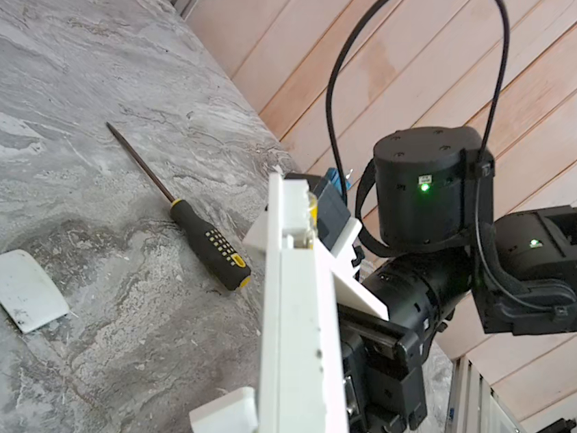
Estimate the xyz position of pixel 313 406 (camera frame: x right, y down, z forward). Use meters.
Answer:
(0.004, 0.031, 0.076)

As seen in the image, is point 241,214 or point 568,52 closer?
point 241,214

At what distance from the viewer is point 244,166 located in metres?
0.602

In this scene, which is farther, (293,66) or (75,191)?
(293,66)

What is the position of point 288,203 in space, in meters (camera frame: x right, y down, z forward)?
(0.000, -0.002, 0.124)

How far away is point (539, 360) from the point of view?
70.9cm

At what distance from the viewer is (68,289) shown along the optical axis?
1.017ft

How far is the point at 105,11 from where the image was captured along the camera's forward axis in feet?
1.943

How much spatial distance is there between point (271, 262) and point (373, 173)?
21.9 centimetres

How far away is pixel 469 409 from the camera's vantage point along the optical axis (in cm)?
62.8

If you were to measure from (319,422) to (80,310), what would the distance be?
274mm

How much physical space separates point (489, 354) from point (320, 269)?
29.28 inches

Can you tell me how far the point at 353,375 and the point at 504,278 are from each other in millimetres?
123

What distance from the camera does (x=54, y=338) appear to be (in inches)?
11.06

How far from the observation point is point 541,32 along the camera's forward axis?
0.645 meters

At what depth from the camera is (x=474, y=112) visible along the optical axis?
69.2 cm

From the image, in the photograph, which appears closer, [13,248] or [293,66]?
[13,248]

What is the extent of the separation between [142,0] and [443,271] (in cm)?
57.5

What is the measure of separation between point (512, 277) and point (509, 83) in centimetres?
45.6

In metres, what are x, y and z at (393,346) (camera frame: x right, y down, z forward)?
(0.059, 0.069, 0.250)

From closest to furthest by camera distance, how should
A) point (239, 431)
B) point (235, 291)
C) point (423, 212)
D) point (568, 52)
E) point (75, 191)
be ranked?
point (239, 431), point (423, 212), point (75, 191), point (235, 291), point (568, 52)

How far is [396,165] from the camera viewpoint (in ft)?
0.935

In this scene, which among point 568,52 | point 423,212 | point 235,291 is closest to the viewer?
point 423,212
